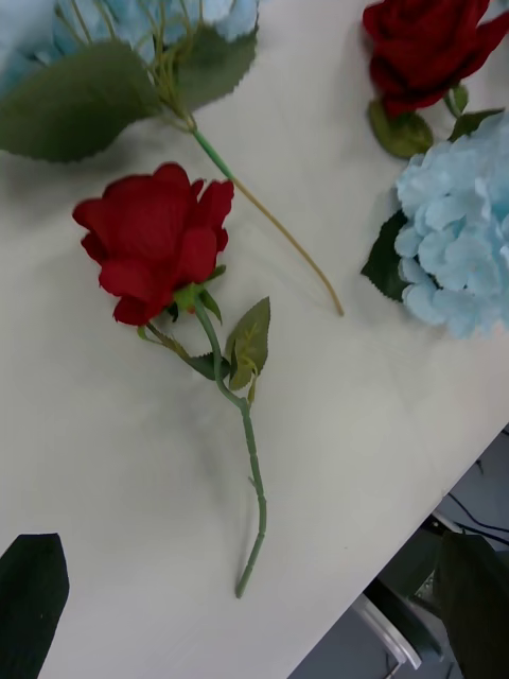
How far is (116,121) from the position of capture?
0.219m

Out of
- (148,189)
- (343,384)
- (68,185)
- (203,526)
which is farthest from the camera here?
(343,384)

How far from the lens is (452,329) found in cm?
33.7

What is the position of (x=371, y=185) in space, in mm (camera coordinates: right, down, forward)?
(95, -124, 331)

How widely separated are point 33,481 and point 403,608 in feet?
1.837

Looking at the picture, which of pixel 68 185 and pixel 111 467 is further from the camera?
pixel 111 467

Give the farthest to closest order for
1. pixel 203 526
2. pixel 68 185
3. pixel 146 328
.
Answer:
pixel 203 526 → pixel 146 328 → pixel 68 185

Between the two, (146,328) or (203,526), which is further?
(203,526)

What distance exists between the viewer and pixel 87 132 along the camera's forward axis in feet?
0.703

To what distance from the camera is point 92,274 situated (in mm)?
241

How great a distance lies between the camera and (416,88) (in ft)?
0.969

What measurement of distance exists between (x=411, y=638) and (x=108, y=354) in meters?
0.583

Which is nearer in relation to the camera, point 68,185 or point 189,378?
point 68,185

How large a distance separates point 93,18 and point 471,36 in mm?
238

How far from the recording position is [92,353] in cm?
24.7

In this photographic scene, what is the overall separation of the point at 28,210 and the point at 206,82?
134 millimetres

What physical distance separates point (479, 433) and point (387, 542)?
6.19 inches

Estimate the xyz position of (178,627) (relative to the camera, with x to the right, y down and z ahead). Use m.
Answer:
(-0.054, 0.210, 0.300)

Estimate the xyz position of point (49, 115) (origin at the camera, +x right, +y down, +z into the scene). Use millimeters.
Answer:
(-92, -102, 187)

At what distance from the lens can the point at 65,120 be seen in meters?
0.198

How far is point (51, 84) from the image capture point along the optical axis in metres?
0.164

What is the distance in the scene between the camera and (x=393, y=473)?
389mm

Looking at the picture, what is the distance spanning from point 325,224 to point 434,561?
0.487 meters
